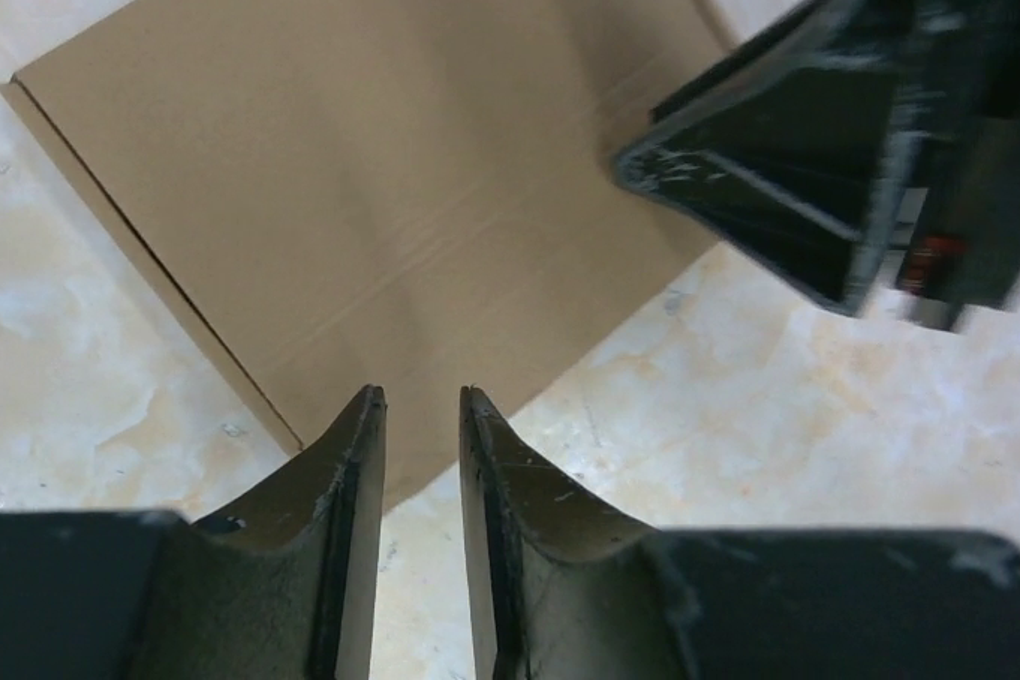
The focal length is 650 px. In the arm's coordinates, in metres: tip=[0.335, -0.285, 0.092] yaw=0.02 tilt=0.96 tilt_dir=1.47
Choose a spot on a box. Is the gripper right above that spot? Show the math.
Box: pixel (328, 129)
Going straight down, the gripper lands at: (383, 395)
Gap right in the picture ≈ -0.021 m
Gap up in the picture ≈ 0.083 m
Picture right, in the arm's axes = (cos(yaw), sin(yaw)) = (cos(0.02), sin(0.02)) = (1.000, 0.020)
Picture up, in the arm's axes = (-sin(yaw), cos(yaw)) = (-0.020, 1.000)
Move = gap right × picture right + gap up × picture up = -0.021 × (1.000, 0.020) + 0.083 × (-0.020, 1.000) = (-0.023, 0.083) m
New position = tip + move = (0.335, -0.285) + (-0.023, 0.083) = (0.312, -0.202) m
Length of the move = √((-0.023)² + 0.083²) = 0.086 m
Lined up (within 0.02 m)? 0.086 ≥ 0.02, so no
